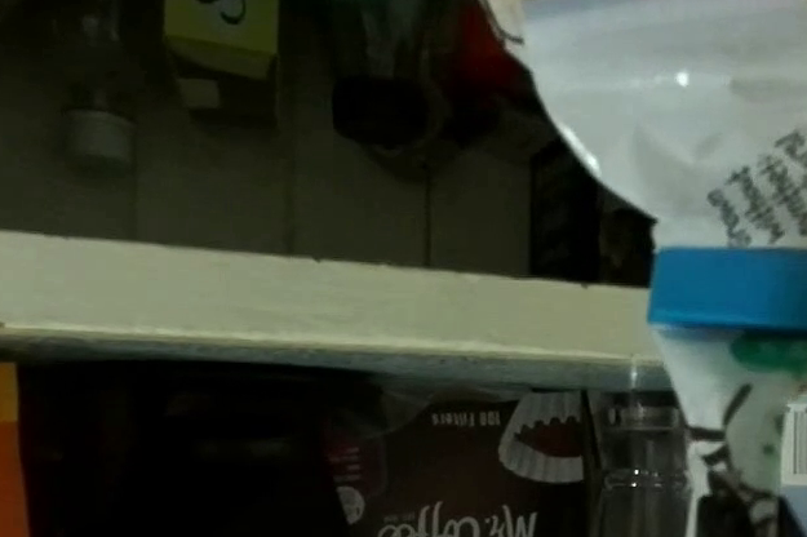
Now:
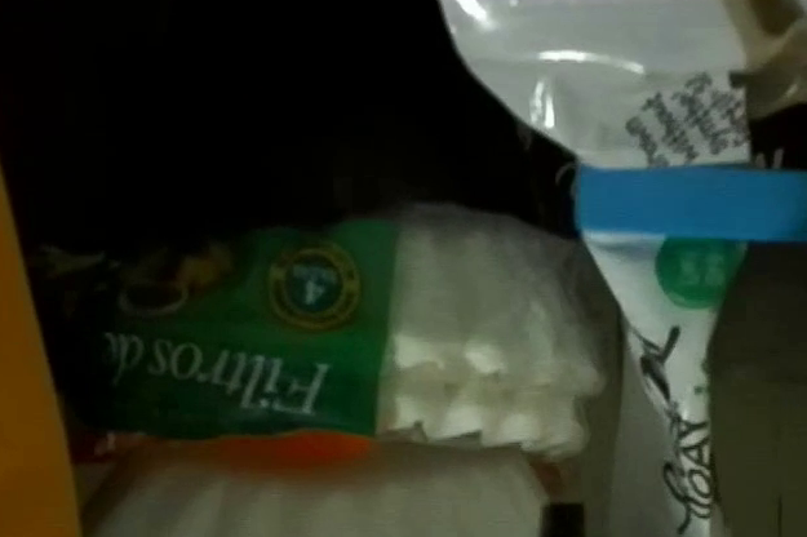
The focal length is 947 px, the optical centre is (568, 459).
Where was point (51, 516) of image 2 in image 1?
out of view
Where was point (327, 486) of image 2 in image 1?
out of view
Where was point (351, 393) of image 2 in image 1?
out of view
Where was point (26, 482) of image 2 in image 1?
out of view
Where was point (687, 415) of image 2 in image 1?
moved
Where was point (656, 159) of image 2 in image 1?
moved
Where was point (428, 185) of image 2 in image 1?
out of view
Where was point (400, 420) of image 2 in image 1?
out of view
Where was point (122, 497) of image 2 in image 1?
out of view
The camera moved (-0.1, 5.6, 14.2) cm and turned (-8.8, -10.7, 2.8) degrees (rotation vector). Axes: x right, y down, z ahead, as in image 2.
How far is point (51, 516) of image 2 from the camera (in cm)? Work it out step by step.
Match in image 1: out of view, so can't triangulate
Estimated depth ≈ 17.6 cm
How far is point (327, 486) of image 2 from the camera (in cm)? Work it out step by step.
Match in image 1: out of view, so can't triangulate
Estimated depth ≈ 19.1 cm
